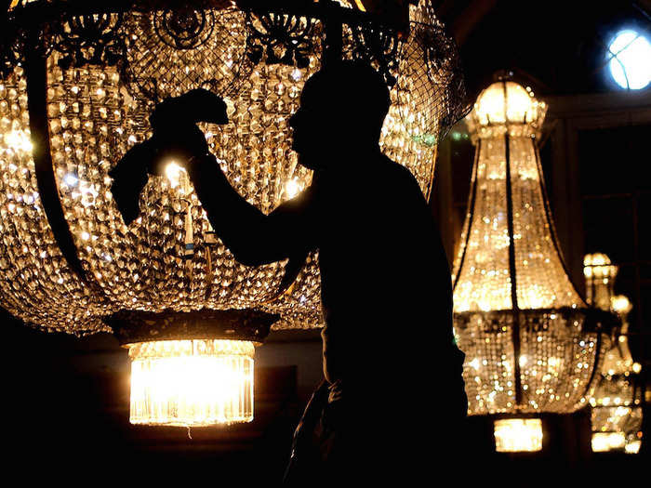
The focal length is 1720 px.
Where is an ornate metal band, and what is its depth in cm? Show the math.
Pixel: (190, 324)
Endpoints: (106, 323), (279, 317)
Size in the image = sqrt((279 - 106)^2 + (323 - 317)^2) = 173 px
Actual size ≈ 42.0 cm
Distance from the camera = focal length * actual size / size in the image = 1720 * 42.0 / 173 = 417.6 cm
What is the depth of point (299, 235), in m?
3.845
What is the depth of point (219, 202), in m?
3.805
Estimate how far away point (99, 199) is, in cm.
395.3
